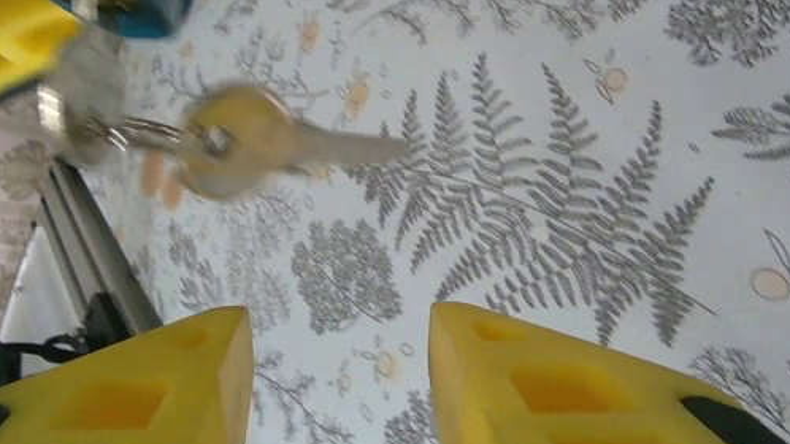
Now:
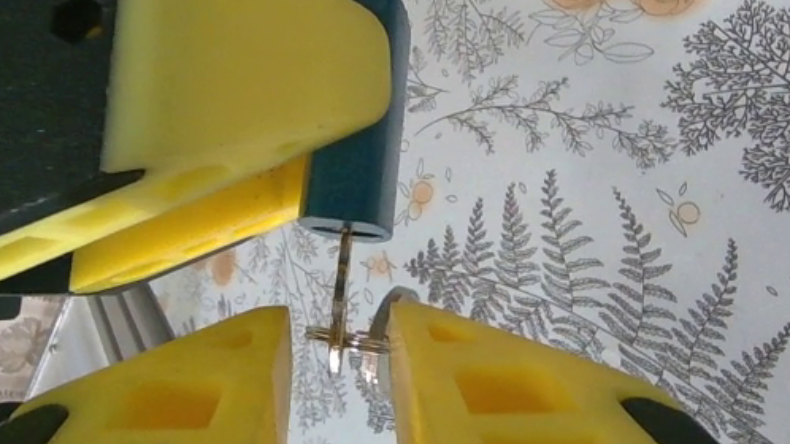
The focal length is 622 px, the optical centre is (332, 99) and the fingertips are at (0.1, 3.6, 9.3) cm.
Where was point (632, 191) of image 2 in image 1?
[560, 64]
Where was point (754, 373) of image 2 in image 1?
[675, 231]
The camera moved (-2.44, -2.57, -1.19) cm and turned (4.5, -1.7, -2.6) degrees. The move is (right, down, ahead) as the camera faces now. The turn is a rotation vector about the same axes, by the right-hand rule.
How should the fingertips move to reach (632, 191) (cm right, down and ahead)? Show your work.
Same point in image 1: (560, 64)
Lens distortion: small
Corrected for the turn = (560, 64) rotated by (-4.5, 1.7, 2.6) degrees = (581, 124)
Parallax in y = 124 - 191 = -67 px
Pixels from centre = 124 - 99 = 25 px
Depth = (focal length * move down - pixels from centre * move ahead) / parallax = (622 * (-2.57) - 25 * (-1.19)) / (-67) = (-1598.54 - (-29.75)) / (-67) = -1568.79 / (-67) = 23.4 cm
Right of the camera = (x - centre x) * depth / focal length = (632 - 332) * 23.4 / 622 = 11.3 cm
Down from the camera = (y - centre y) * depth / focal length = (191 - 99) * 23.4 / 622 = 3.5 cm
Offset = (right, down, depth) - fingertips = (11.3, 3.5, 23.4) - (0.1, 3.6, 9.3) = (11.2, -0.1, 14.1) cm
Is that point where the fingertips would close? no
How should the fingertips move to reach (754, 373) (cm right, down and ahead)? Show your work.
Same point in image 1: (675, 231)
Lens distortion: small
Corrected for the turn = (675, 231) rotated by (-4.5, 1.7, 2.6) degrees = (699, 302)
Parallax in y = 302 - 373 = -71 px
Pixels from centre = 302 - 99 = 203 px
Depth = (focal length * move down - pixels from centre * move ahead) / parallax = (622 * (-2.57) - 203 * (-1.19)) / (-71) = (-1598.54 - (-241.57)) / (-71) = -1356.97 / (-71) = 19.1 cm
Right of the camera: about 13.1 cm
Down from the camera: about 8.6 cm
Offset = (right, down, depth) - fingertips = (13.1, 8.6, 19.1) - (0.1, 3.6, 9.3) = (13.0, 5.0, 9.8) cm
Is that point where the fingertips would close? no
